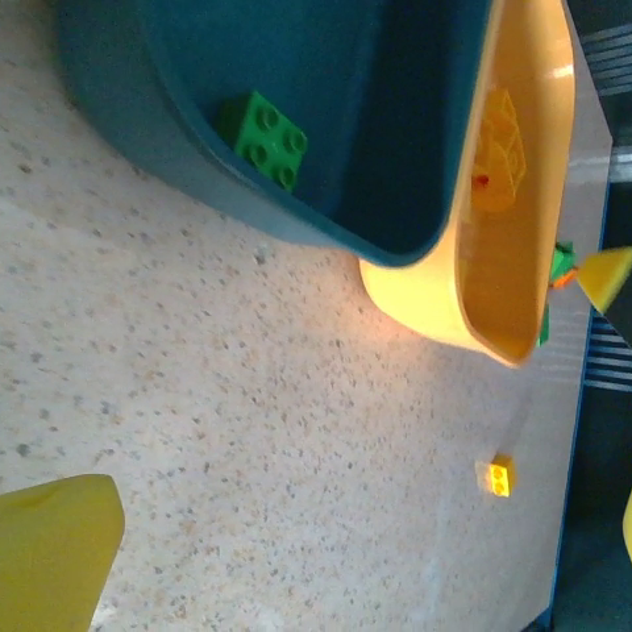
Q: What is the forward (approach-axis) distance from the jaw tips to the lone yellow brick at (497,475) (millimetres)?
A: About 293 mm
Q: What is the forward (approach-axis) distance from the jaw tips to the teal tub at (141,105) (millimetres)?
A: About 70 mm
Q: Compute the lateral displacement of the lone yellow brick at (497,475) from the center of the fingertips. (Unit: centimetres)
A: 11.7 cm to the right
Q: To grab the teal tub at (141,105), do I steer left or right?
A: Left
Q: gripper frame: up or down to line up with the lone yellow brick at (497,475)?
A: Down
